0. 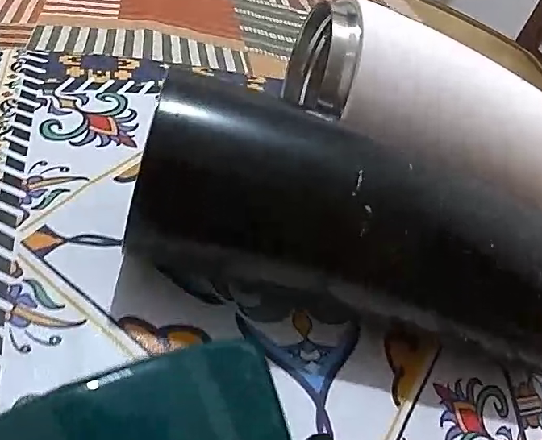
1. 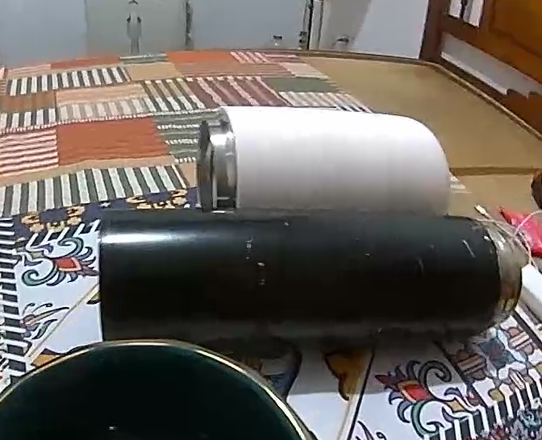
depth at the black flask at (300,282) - 200 millimeters.
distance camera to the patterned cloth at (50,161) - 744 millimeters.
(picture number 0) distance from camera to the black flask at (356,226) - 140 millimeters.
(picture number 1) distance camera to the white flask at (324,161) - 252 millimeters.
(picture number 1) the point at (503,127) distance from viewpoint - 1272 millimeters.
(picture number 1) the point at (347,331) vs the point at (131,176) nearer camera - The point at (347,331).
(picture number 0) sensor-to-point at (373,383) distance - 171 millimeters.
